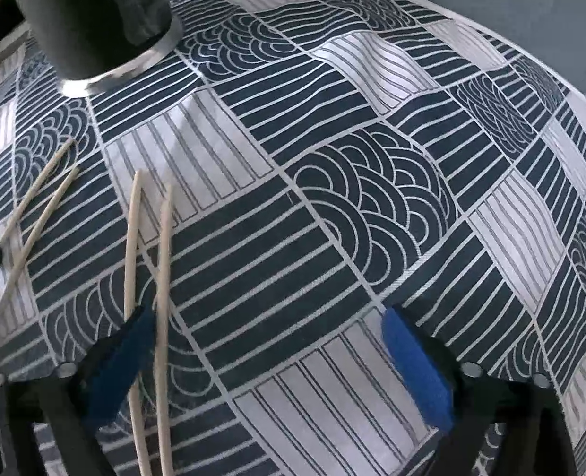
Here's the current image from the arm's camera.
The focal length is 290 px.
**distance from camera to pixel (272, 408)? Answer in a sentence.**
Pixel (272, 408) appears at a camera distance of 10.4 centimetres.

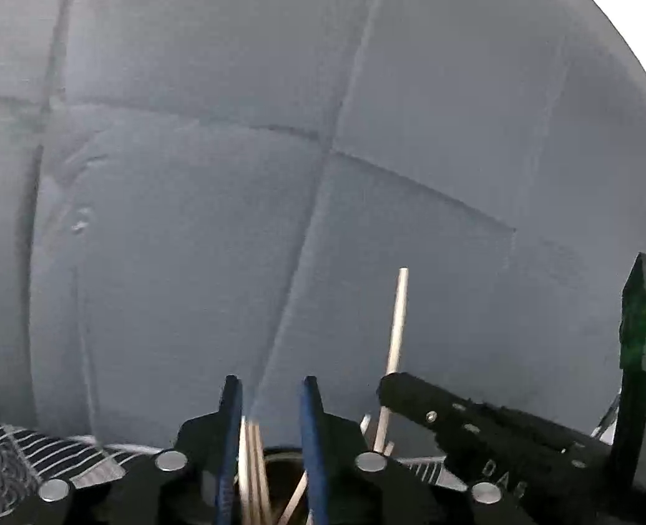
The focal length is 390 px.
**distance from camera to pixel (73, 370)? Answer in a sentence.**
Pixel (73, 370) appears at a camera distance of 26.5 centimetres.

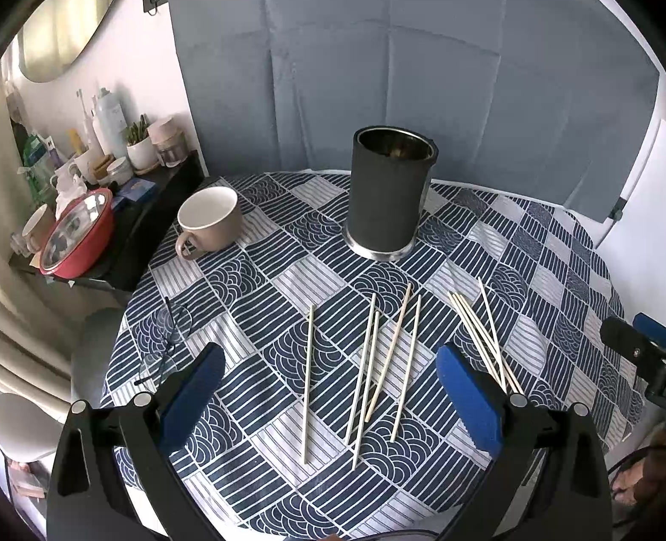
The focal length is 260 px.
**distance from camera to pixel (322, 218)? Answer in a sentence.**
Pixel (322, 218) appears at a camera distance of 43.8 centimetres.

